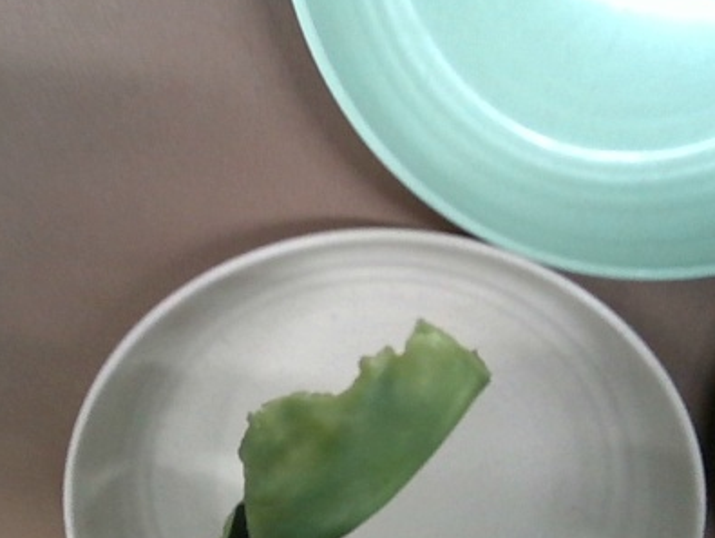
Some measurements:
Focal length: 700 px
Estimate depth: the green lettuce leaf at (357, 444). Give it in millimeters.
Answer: Estimated at 138 mm.
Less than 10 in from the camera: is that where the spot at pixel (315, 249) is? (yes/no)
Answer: yes
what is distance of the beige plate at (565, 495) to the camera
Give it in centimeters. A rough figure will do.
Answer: It's roughly 23 cm from the lens.
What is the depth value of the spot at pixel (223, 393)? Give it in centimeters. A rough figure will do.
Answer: Maybe 22 cm.
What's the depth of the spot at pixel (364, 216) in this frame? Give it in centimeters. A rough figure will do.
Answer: About 21 cm.
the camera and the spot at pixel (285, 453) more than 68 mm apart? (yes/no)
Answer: yes
